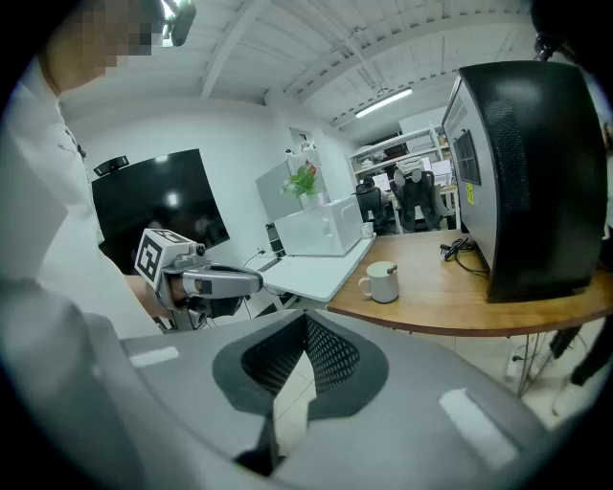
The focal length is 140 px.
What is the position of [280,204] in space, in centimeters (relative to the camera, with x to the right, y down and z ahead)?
(-26.7, -38.3, 141.3)

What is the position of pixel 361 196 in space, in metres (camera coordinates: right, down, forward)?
(0.928, -0.776, 2.310)

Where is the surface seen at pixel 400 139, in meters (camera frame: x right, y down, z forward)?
(1.990, -2.188, 2.364)

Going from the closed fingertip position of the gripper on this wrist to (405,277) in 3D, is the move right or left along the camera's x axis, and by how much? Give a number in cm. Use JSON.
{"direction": "right", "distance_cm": 33.9}

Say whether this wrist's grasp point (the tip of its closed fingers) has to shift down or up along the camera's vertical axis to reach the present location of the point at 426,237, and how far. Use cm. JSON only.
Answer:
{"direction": "up", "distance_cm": 7.5}

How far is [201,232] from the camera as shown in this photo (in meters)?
0.836

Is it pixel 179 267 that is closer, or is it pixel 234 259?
pixel 179 267

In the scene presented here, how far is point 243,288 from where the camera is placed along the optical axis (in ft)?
0.603

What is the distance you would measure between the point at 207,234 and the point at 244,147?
1.162 metres

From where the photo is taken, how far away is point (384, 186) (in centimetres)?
257.2

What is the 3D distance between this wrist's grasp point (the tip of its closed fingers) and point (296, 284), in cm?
50.2

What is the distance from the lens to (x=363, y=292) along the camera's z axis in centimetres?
39.8

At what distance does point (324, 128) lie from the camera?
102.64 inches

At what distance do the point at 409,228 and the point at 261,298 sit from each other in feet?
6.281

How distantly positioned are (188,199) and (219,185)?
52.7 cm

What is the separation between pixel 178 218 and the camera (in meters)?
0.730

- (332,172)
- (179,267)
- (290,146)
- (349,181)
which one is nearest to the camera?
(179,267)

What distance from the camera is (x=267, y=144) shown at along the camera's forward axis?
1625 mm

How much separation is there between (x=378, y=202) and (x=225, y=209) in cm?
220.4

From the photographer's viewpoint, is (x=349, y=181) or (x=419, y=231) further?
(x=349, y=181)

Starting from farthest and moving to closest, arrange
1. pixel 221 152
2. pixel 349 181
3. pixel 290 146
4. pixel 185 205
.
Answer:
pixel 349 181, pixel 290 146, pixel 221 152, pixel 185 205

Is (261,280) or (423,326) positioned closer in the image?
(261,280)

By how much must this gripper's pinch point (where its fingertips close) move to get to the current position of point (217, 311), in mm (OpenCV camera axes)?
(-145, 66, 105)

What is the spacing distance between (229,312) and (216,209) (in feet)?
3.051

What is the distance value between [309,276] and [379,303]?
1.061 feet

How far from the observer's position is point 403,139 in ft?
7.753

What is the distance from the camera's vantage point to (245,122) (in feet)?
4.624
